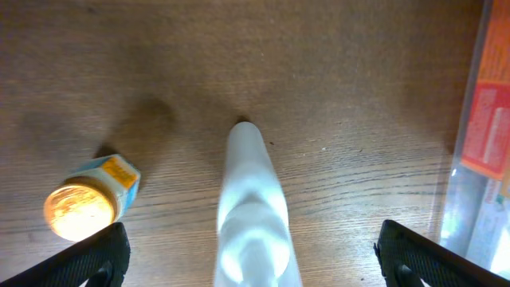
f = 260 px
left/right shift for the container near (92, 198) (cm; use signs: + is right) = -10
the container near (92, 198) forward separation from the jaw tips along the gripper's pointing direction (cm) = 5
